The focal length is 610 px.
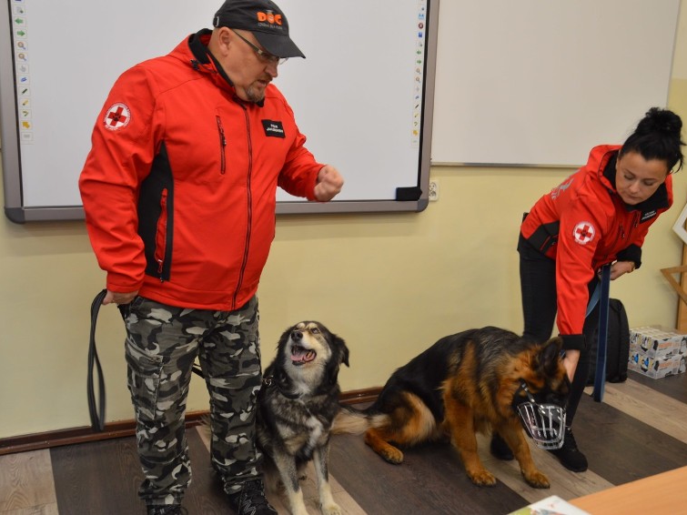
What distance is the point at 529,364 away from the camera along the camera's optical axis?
84.5 inches

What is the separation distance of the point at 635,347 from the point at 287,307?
7.24 ft

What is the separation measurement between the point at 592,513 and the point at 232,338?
3.82 ft

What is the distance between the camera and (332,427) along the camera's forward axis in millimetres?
2209

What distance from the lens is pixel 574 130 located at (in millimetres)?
3374

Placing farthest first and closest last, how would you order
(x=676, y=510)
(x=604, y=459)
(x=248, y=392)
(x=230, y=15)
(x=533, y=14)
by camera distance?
1. (x=533, y=14)
2. (x=604, y=459)
3. (x=248, y=392)
4. (x=230, y=15)
5. (x=676, y=510)

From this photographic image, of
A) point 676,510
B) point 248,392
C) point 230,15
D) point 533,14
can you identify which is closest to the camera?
point 676,510

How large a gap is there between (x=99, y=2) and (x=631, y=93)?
2.84 meters

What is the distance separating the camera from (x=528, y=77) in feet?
10.4

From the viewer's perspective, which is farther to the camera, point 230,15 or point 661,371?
point 661,371

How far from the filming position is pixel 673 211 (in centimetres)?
387

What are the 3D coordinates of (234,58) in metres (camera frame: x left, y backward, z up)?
(0.30, -1.67, 0.55)

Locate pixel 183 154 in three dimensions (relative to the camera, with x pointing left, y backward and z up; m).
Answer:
(0.43, -1.64, 0.28)

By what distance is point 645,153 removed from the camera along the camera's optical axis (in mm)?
2030

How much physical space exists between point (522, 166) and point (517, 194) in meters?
0.15

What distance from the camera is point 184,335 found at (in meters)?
1.81

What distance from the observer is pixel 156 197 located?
1683 millimetres

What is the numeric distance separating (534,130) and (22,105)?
2438 millimetres

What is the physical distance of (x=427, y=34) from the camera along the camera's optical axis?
2840 millimetres

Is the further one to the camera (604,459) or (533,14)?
(533,14)

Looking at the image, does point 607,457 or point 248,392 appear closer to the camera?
point 248,392

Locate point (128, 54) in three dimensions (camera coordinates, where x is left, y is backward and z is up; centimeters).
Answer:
(82, -233, 78)

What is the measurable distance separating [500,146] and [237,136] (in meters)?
1.86
